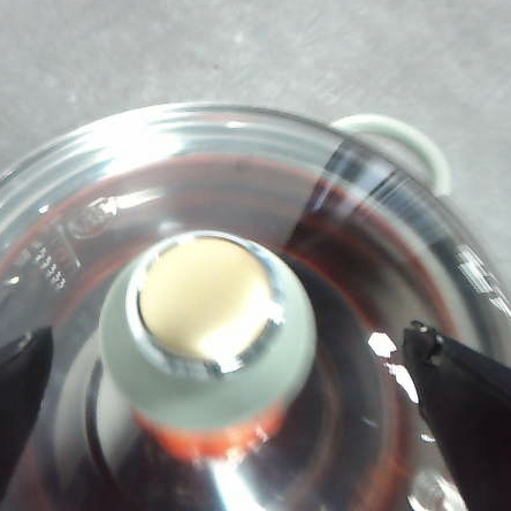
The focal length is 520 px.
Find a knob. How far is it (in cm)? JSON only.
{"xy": [207, 329], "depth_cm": 14.9}
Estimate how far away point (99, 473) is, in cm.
27.9
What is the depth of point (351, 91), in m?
0.445
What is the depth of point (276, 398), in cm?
16.3
